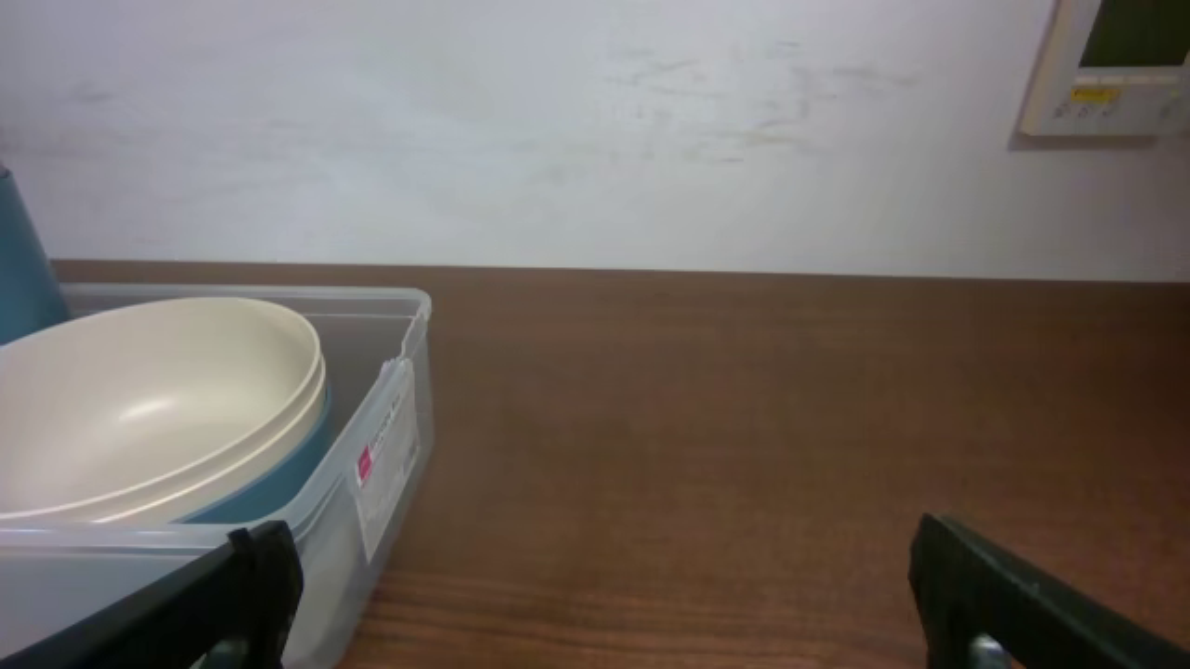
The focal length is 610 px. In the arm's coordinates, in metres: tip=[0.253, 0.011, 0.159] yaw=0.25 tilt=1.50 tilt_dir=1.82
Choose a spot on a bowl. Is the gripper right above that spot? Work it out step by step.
Bowl: pixel (158, 389)
Spot straight below the gripper: below the image
Gap right in the image ~ -0.252 m
Gap up in the image ~ 0.220 m
Image right, in the arm's axes = (cos(yaw), sin(yaw)) = (cos(0.25), sin(0.25)) = (0.969, 0.247)
Image up, in the arm's axes = (-sin(yaw), cos(yaw)) = (-0.247, 0.969)
Move = gap right * image right + gap up * image up = -0.252 * (0.969, 0.247) + 0.220 * (-0.247, 0.969) = (-0.299, 0.151) m
New position = tip + move = (0.253, 0.011) + (-0.299, 0.151) = (-0.046, 0.162) m
Length of the move = sqrt((-0.299)**2 + 0.151**2) = 0.335 m
Lined up (within 0.02 m)? 0.335 >= 0.02, so no
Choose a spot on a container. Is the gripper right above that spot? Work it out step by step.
Container: pixel (77, 565)
Spot straight below the gripper: below the image
Gap right in the image ~ -0.174 m
Gap up in the image ~ 0.071 m
Image right, in the arm's axes = (cos(yaw), sin(yaw)) = (cos(0.25), sin(0.25)) = (0.969, 0.247)
Image up, in the arm's axes = (-sin(yaw), cos(yaw)) = (-0.247, 0.969)
Move = gap right * image right + gap up * image up = -0.174 * (0.969, 0.247) + 0.071 * (-0.247, 0.969) = (-0.186, 0.026) m
New position = tip + move = (0.253, 0.011) + (-0.186, 0.026) = (0.067, 0.037) m
Length of the move = sqrt((-0.186)**2 + 0.026**2) = 0.188 m
Lined up (within 0.02 m)? 0.188 >= 0.02, so no
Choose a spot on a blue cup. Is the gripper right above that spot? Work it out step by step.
Blue cup: pixel (30, 298)
Spot straight below the gripper: below the image
Gap right in the image ~ -0.303 m
Gap up in the image ~ 0.223 m
Image right, in the arm's axes = (cos(yaw), sin(yaw)) = (cos(0.25), sin(0.25)) = (0.969, 0.247)
Image up, in the arm's axes = (-sin(yaw), cos(yaw)) = (-0.247, 0.969)
Move = gap right * image right + gap up * image up = -0.303 * (0.969, 0.247) + 0.223 * (-0.247, 0.969) = (-0.349, 0.141) m
New position = tip + move = (0.253, 0.011) + (-0.349, 0.141) = (-0.096, 0.152) m
Length of the move = sqrt((-0.349)**2 + 0.141**2) = 0.376 m
Lined up (within 0.02 m)? 0.376 >= 0.02, so no
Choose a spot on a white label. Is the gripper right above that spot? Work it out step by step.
White label: pixel (385, 461)
Spot straight below the gripper: below the image
Gap right in the image ~ -0.098 m
Gap up in the image ~ 0.153 m
Image right, in the arm's axes = (cos(yaw), sin(yaw)) = (cos(0.25), sin(0.25)) = (0.969, 0.247)
Image up, in the arm's axes = (-sin(yaw), cos(yaw)) = (-0.247, 0.969)
Move = gap right * image right + gap up * image up = -0.098 * (0.969, 0.247) + 0.153 * (-0.247, 0.969) = (-0.133, 0.124) m
New position = tip + move = (0.253, 0.011) + (-0.133, 0.124) = (0.120, 0.135) m
Length of the move = sqrt((-0.133)**2 + 0.124**2) = 0.182 m
Lined up (within 0.02 m)? 0.182 >= 0.02, so no
